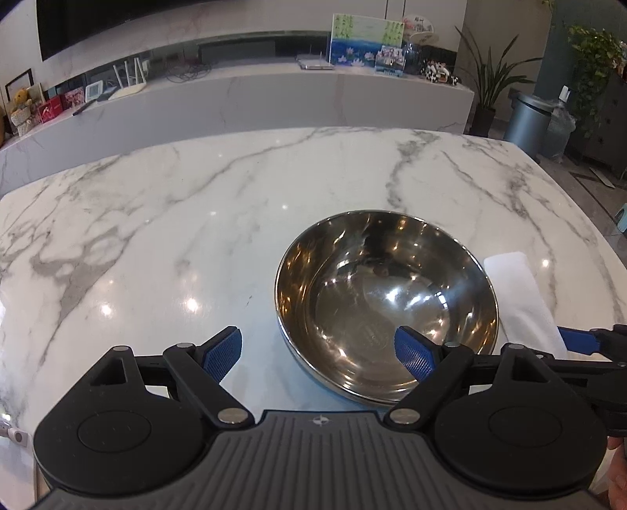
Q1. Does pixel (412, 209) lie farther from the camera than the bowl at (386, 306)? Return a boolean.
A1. true

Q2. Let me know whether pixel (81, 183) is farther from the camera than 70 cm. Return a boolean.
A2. false

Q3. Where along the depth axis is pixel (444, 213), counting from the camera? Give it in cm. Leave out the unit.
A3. 31.6

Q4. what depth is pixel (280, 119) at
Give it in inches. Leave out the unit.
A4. 49.6

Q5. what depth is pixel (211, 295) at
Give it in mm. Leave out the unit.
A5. 226

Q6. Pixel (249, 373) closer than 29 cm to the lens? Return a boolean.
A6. true

